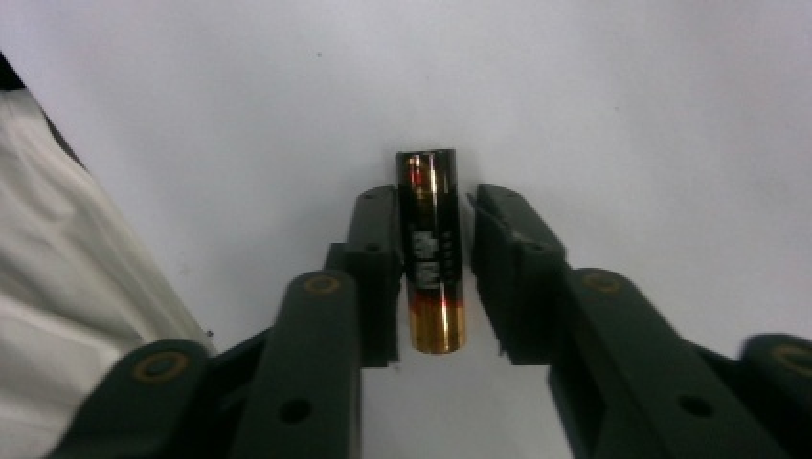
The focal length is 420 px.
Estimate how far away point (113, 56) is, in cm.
10.4
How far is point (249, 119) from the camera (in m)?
0.106
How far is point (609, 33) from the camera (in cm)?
9.8
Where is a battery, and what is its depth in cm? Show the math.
Pixel: (428, 167)
Endpoints: (425, 152), (438, 352)
Apparent size = sqrt((438 - 425)^2 + (352 - 152)^2) = 200 px
Actual size: about 4.4 cm
Distance from the camera = focal length * actual size / apparent size = 420 * 4.4 / 200 = 9.2 cm
